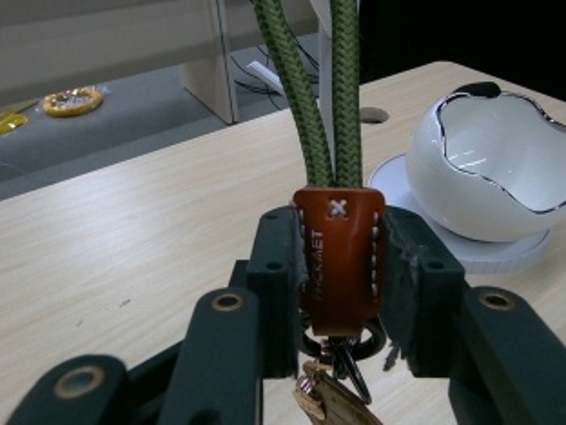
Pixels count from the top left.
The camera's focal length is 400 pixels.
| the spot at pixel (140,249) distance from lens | 36 cm |
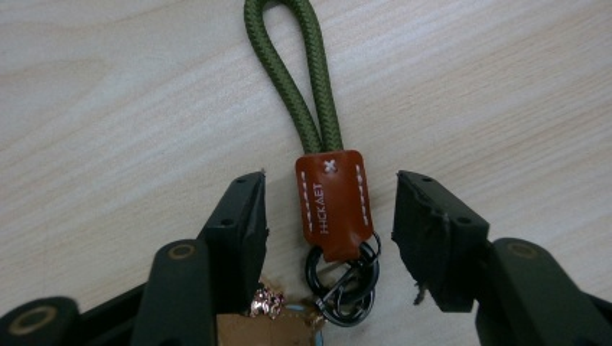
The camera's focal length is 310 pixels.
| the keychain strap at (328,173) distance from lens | 11 cm |
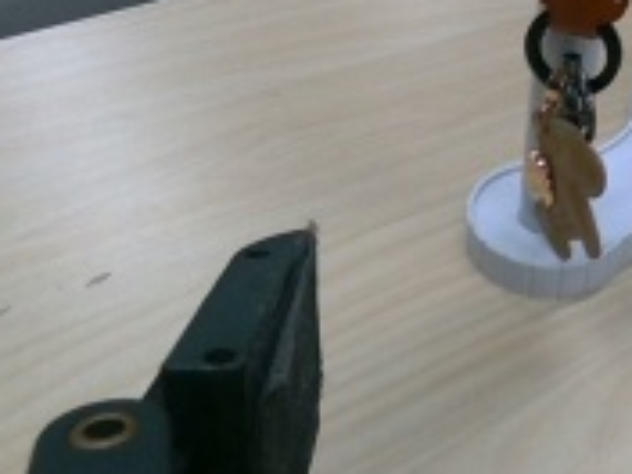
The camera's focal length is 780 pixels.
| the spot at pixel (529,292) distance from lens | 27 cm |
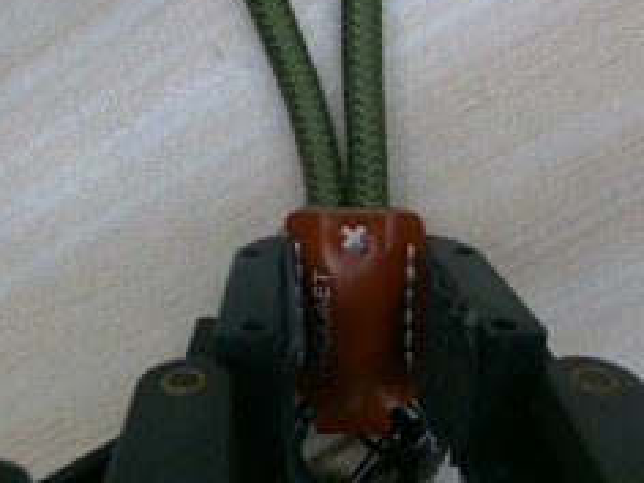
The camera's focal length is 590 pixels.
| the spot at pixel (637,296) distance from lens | 12 cm |
